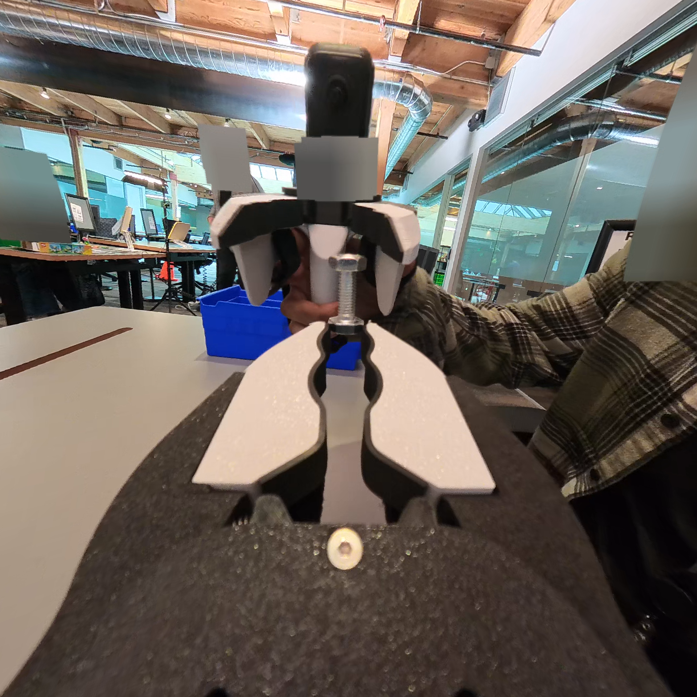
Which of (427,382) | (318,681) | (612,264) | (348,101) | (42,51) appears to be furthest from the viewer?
(42,51)

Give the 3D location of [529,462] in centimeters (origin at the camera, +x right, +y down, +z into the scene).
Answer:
(4.3, 2.7, 6.9)

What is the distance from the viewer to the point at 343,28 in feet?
10.211

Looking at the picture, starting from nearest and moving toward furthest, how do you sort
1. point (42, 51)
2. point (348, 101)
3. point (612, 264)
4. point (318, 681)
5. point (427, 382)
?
point (318, 681) → point (427, 382) → point (348, 101) → point (612, 264) → point (42, 51)

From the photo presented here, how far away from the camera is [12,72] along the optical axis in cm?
346.3

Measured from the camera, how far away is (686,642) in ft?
0.716

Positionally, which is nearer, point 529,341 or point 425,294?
point 425,294

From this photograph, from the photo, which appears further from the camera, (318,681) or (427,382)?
(427,382)

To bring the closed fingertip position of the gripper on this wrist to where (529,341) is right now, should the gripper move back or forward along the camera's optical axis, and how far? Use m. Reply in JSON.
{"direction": "forward", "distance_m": 0.229}

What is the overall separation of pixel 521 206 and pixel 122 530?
458.8cm

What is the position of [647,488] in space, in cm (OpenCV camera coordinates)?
(26.9, 12.6, 26.3)

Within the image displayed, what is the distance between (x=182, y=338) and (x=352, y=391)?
0.370 meters

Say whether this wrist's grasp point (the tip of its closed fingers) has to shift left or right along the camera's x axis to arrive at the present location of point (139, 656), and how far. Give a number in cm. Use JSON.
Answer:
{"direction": "left", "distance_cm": 2.7}

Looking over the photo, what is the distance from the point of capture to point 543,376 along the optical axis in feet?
1.257

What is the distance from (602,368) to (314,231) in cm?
33.2

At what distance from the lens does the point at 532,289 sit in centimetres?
341.5

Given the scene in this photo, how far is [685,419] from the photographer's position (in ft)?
0.782

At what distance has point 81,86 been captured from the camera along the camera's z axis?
3556mm

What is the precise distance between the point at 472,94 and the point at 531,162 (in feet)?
3.479

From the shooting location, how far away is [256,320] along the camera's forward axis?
19.43 inches

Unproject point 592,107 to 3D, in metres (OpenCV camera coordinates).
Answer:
(2.328, -2.297, 2.788)

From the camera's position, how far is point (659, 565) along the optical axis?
244 millimetres

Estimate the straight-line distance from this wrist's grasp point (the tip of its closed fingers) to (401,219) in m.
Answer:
0.055

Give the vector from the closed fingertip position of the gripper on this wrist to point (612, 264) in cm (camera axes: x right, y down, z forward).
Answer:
(32.5, -9.3, 21.6)

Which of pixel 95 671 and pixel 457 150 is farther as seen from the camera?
pixel 457 150

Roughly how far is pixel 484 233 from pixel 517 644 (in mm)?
4767

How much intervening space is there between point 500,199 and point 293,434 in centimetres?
482.7
